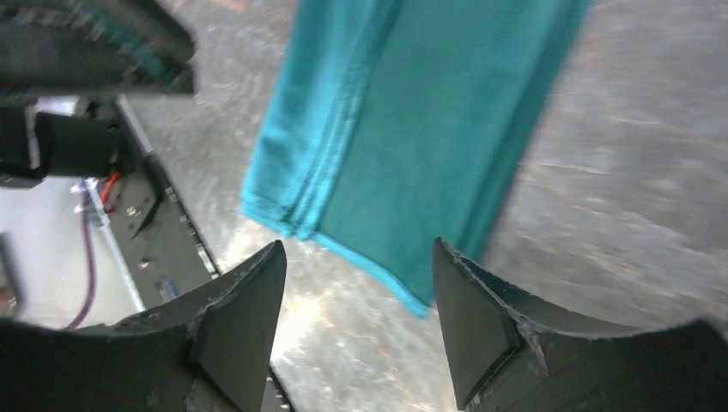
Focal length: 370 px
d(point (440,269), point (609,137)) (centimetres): 10.3
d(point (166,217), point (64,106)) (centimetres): 24.5
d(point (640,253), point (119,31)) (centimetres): 21.9
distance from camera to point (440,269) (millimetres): 137
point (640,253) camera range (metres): 0.161
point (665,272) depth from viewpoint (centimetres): 15.6
